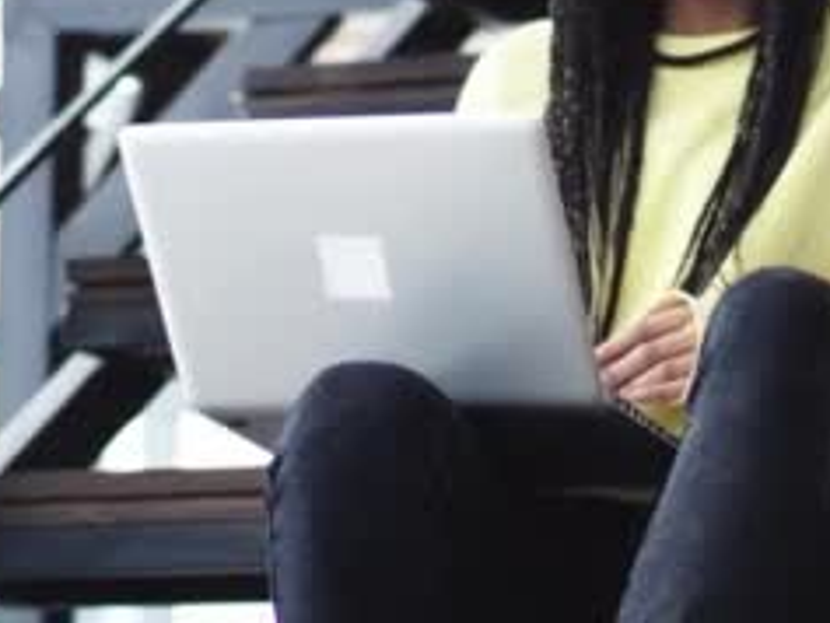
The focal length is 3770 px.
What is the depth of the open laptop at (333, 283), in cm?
214.1
